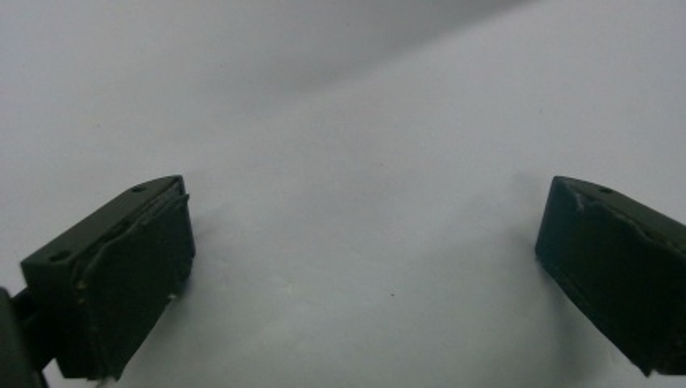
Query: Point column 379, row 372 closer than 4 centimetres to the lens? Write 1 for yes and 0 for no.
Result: 0
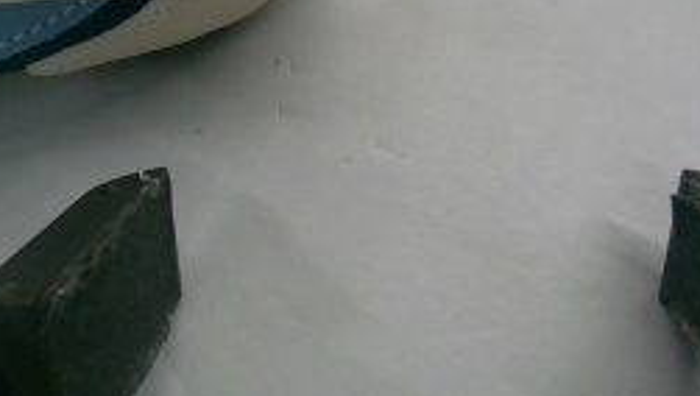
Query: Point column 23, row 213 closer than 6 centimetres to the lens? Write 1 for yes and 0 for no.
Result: 0
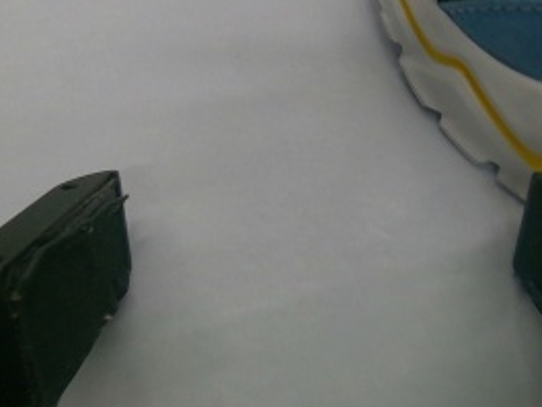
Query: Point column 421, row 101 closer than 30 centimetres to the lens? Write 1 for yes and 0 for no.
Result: 1
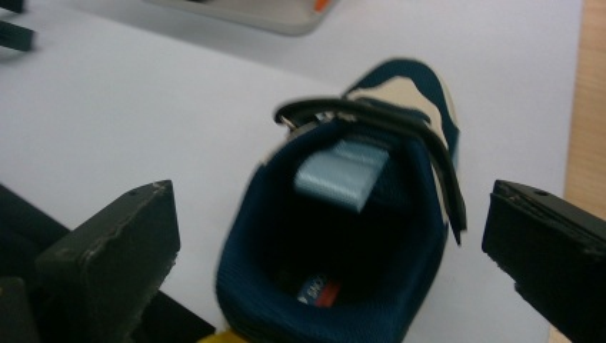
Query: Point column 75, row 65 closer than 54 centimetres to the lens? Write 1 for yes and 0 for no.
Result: 1
